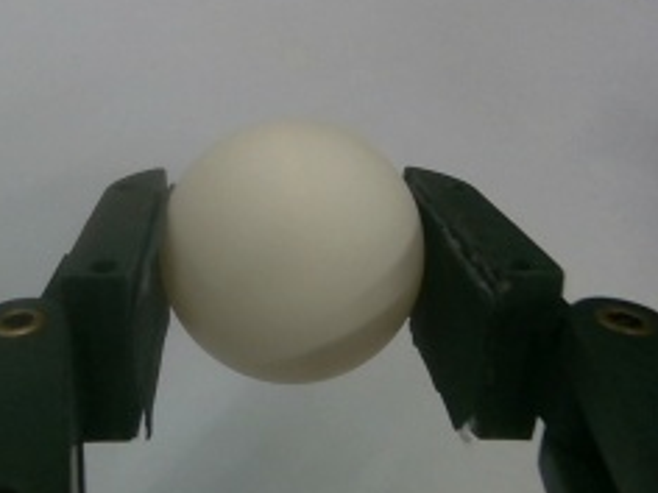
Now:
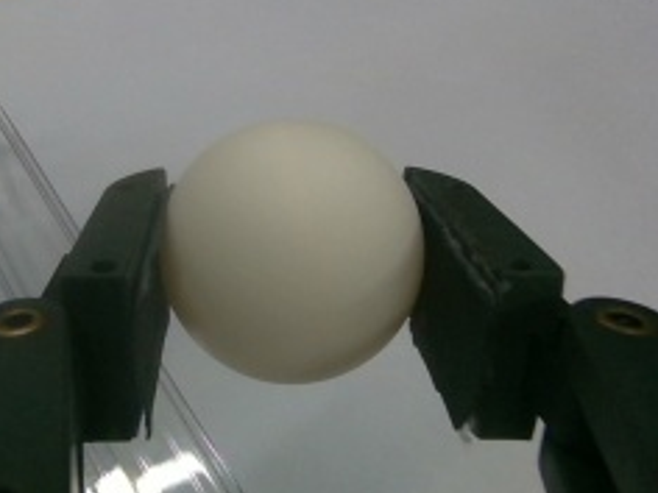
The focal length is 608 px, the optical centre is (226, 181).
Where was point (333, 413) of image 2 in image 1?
[161, 453]
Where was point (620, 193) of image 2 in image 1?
[510, 156]
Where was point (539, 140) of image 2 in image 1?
[426, 99]
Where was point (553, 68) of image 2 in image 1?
[444, 17]
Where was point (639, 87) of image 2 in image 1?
[534, 37]
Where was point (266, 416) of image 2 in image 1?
hidden
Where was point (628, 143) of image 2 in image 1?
[520, 99]
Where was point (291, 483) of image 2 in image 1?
out of view
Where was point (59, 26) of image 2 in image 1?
out of view
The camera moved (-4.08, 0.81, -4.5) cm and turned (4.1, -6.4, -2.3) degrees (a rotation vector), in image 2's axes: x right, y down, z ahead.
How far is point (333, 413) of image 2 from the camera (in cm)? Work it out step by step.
Match in image 1: (161, 453)
Lens distortion: small
With the camera's turn undone = (161, 453) rotated by (-4.1, 6.4, 2.3) degrees = (216, 503)
Parallax in x = 216 - 333 = -117 px
Pixels from centre = 216 - 226 = -10 px
Depth = (focal length × move right - pixels from centre × move ahead) / parallax = (608 × (-4.08) - (-10) × (-4.5)) / (-117) = (-2480.64 - 45) / (-117) = -2525.64 / (-117) = 21.6 cm
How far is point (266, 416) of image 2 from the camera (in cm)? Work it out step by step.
Match in image 1: hidden, so can't triangulate
Depth by eye ≈ 20.8 cm
